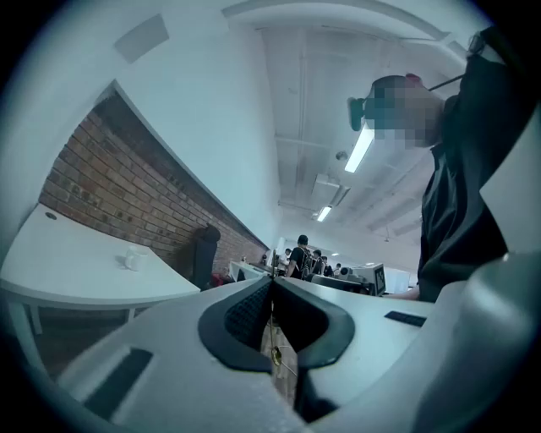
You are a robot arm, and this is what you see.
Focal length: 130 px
Q1. What's the distance to the spot at pixel (316, 155) from the camera position? Reply in plain English.
A1. The estimated depth of the spot at pixel (316, 155) from the camera is 2.52 m.

Q2. Quick sanity check: the spot at pixel (204, 130) more than 0.4 m out from the camera?
A2. yes

Q3. Is the spot at pixel (230, 251) less than 5 m from the camera?
A3. yes

